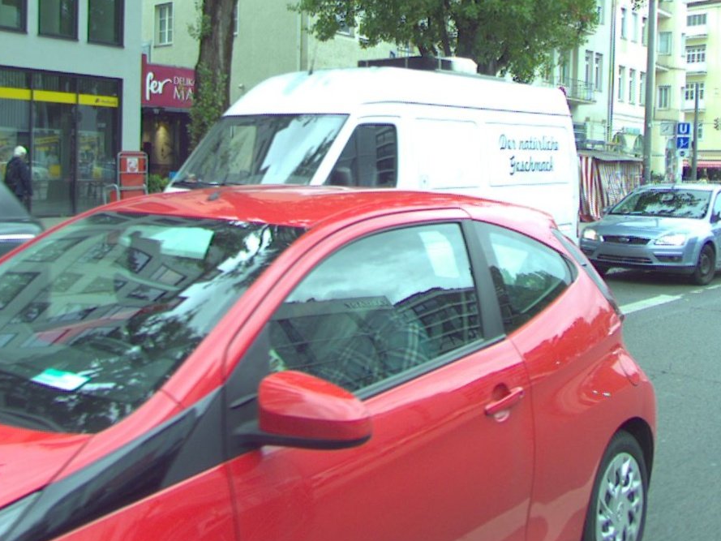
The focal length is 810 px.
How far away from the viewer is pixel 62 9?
22.1m

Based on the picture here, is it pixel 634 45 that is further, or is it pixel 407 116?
pixel 634 45

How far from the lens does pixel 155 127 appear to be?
1056 inches

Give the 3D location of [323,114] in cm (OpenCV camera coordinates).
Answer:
(-31, -126, 674)

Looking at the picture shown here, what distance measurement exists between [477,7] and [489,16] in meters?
0.93

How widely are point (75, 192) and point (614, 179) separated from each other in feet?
54.4

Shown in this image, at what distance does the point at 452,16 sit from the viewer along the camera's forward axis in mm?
16370

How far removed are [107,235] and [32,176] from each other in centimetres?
1716

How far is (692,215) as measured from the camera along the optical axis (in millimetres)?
13172

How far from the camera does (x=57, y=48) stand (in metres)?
18.4

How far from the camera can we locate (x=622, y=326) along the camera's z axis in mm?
8971

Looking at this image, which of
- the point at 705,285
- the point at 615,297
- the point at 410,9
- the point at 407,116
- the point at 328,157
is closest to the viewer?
the point at 328,157

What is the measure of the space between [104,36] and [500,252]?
16.3m

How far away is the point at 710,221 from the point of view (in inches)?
516

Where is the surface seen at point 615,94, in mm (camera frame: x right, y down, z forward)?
(15560, -10653, 52799)

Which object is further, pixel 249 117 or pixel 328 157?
pixel 249 117

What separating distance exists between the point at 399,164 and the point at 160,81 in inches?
700

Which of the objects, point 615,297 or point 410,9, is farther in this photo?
point 410,9

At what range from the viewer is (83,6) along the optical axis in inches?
742

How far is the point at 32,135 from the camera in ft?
60.0

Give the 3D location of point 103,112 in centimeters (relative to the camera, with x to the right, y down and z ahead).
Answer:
(-706, -415, 2114)

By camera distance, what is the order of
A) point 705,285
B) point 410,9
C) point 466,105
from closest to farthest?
point 466,105 < point 705,285 < point 410,9

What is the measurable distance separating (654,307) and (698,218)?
3.47 m
